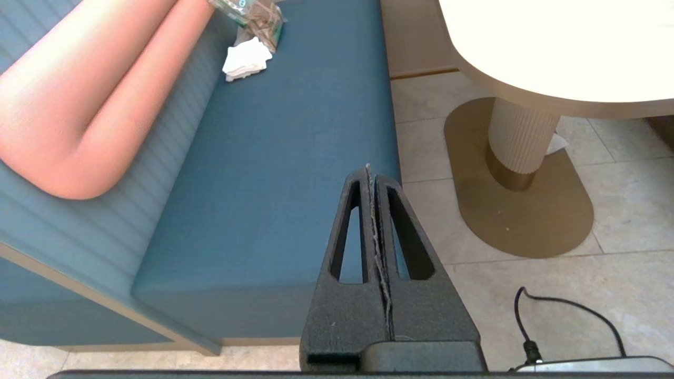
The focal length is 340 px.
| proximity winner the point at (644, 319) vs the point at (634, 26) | the point at (634, 26) |
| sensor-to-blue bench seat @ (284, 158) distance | 830 mm |
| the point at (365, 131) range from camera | 823 mm |
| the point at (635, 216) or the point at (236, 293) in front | the point at (236, 293) |
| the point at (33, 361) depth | 1075 mm |
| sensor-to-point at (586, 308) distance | 839 mm |
